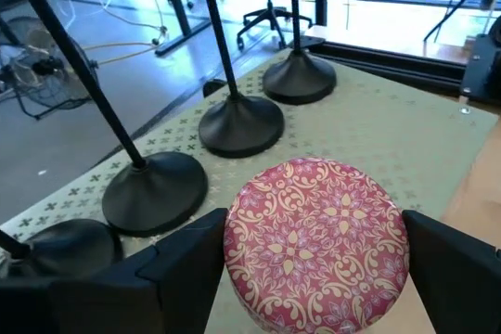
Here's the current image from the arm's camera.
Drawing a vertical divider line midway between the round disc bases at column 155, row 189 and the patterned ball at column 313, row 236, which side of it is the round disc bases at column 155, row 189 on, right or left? left
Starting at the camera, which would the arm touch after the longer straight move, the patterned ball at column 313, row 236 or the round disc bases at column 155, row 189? the round disc bases
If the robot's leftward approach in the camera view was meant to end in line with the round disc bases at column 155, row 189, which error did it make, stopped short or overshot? stopped short
